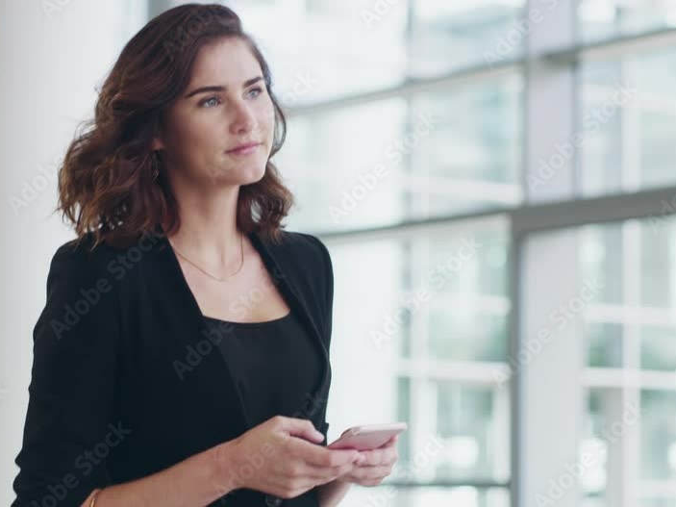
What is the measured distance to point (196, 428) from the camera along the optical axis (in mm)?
1769

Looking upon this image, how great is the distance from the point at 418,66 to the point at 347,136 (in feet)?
1.86

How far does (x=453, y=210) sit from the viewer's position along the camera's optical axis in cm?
526

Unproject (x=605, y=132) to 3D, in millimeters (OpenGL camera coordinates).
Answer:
(1041, 472, -4687)

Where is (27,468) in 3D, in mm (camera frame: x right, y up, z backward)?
(-437, -303, -1681)

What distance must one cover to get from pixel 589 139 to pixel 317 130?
161 centimetres

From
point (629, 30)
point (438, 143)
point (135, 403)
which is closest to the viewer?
point (135, 403)

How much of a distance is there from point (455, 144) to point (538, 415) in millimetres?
1266

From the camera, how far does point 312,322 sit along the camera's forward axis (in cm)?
195

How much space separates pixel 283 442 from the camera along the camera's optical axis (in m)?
1.61

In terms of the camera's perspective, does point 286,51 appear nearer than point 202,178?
No

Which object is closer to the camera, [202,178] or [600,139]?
[202,178]

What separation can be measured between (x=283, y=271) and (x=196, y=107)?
0.32m

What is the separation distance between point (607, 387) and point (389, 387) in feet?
4.34

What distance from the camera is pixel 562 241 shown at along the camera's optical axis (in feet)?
16.2

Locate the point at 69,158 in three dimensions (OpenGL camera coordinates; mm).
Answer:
(-440, 156, -1959)

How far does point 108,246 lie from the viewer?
179 cm

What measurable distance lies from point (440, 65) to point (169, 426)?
12.6ft

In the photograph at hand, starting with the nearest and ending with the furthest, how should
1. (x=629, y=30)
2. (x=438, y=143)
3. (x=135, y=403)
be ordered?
1. (x=135, y=403)
2. (x=629, y=30)
3. (x=438, y=143)

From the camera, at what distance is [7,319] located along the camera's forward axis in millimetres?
5642

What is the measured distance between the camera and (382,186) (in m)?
5.68

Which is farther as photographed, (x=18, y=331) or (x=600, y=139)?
(x=18, y=331)

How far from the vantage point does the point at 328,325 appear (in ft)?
6.73
